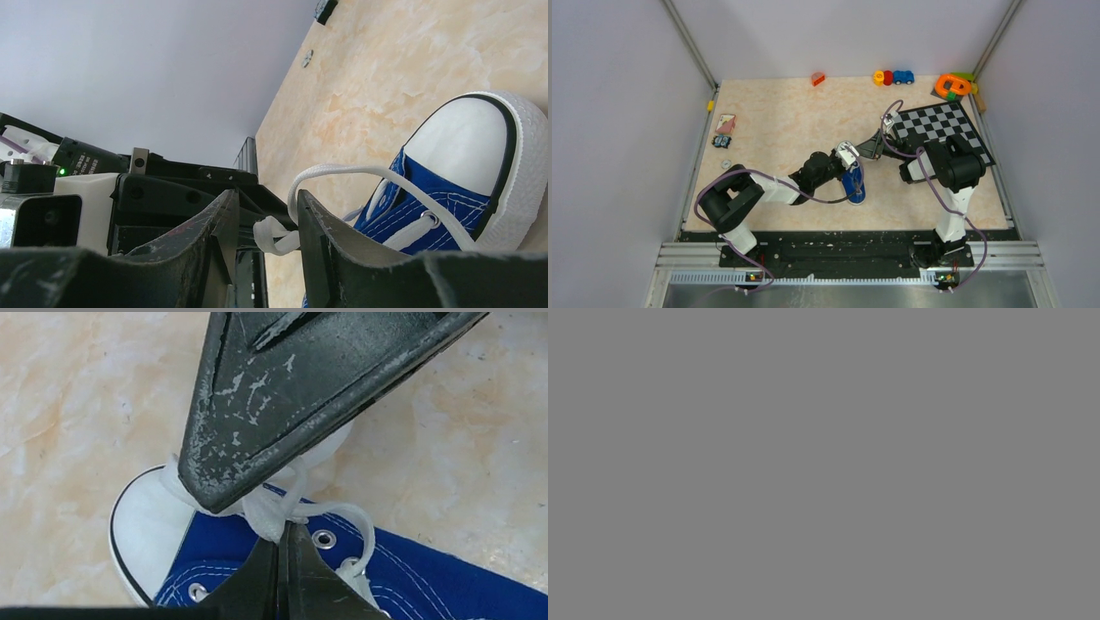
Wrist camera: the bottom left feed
| tool tip to the toe cap near (148,527) | 4 inches. |
